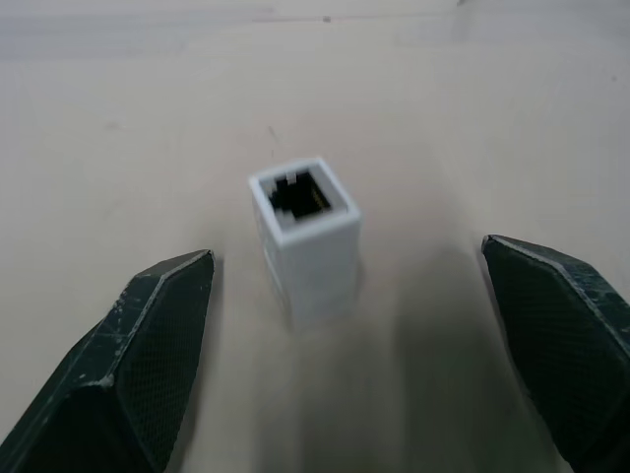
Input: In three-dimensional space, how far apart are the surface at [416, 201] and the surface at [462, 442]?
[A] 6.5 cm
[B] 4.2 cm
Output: [A] 6.5 cm
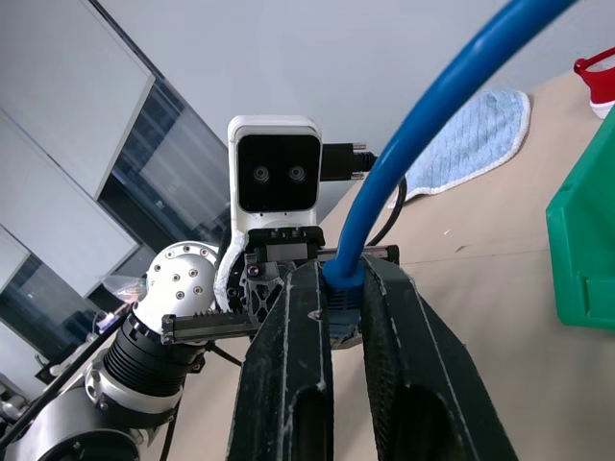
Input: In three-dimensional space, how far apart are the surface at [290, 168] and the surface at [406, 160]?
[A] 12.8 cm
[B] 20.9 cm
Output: [A] 12.8 cm
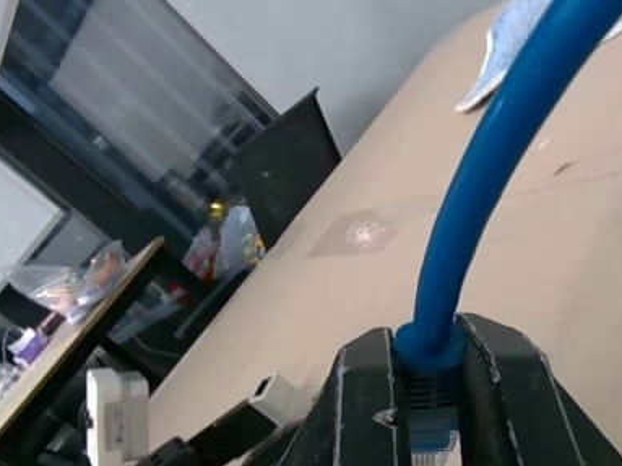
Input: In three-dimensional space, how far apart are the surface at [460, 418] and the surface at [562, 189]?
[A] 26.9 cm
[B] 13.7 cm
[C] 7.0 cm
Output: [A] 26.9 cm
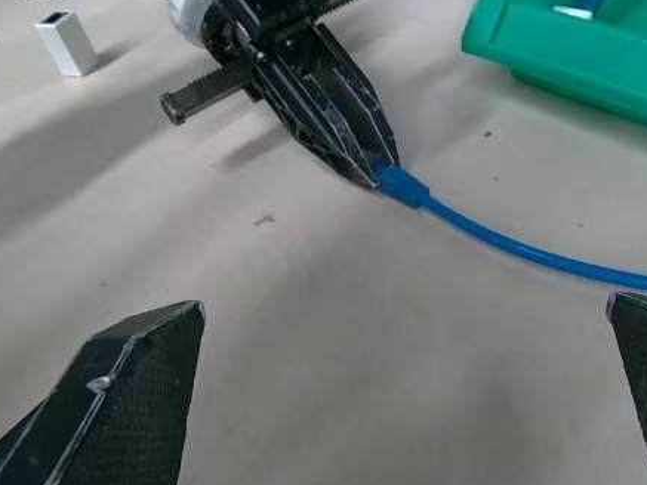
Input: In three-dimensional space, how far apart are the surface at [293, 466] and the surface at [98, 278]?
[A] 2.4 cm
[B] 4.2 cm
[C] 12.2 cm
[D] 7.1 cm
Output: [C] 12.2 cm
